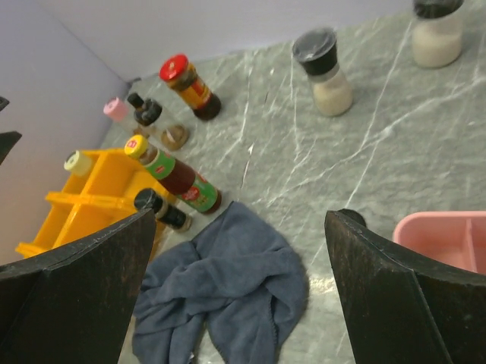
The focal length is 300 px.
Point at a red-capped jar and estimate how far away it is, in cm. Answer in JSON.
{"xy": [178, 72], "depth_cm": 55.3}
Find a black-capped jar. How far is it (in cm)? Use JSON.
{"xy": [314, 49], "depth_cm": 41.0}
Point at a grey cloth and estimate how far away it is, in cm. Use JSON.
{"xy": [237, 278], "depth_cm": 41.2}
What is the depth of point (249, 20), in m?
0.659
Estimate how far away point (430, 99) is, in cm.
43.7
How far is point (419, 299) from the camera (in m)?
0.066
